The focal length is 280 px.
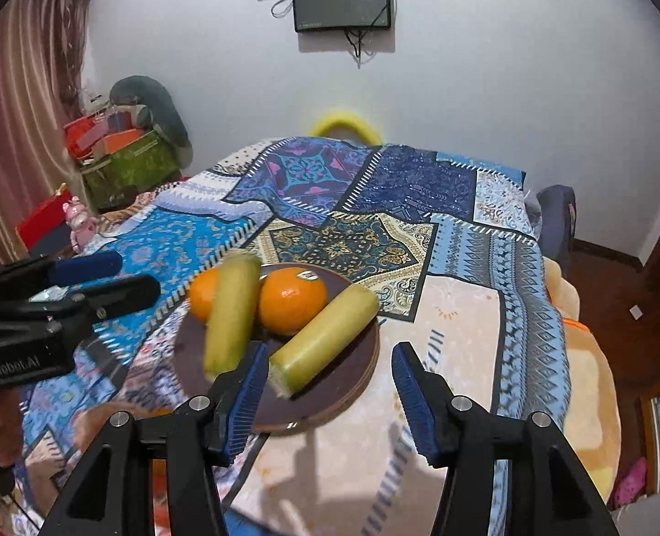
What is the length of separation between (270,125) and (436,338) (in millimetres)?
1321

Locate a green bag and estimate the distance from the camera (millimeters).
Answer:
(126,164), 1080 millimeters

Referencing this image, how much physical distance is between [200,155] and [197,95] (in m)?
0.36

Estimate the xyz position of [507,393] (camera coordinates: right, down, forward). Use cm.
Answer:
(15.5, 10.7, 19.4)

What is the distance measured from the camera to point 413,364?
0.09 meters

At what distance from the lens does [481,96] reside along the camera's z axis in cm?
92.0

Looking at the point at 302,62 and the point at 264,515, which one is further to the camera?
the point at 302,62

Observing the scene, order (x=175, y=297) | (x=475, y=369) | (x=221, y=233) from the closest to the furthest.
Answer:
(x=475, y=369)
(x=175, y=297)
(x=221, y=233)

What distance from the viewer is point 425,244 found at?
35.5 centimetres

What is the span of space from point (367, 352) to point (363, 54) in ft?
3.98

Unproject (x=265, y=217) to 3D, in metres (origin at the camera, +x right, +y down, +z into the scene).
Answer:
(-0.095, -0.076, 0.410)

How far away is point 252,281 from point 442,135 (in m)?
1.20

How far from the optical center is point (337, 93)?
3.582 ft

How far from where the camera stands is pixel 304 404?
197 mm

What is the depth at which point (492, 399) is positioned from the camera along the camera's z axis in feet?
0.64

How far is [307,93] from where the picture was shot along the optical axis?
3.655ft

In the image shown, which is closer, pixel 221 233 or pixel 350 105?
pixel 221 233

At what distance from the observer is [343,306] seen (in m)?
0.23
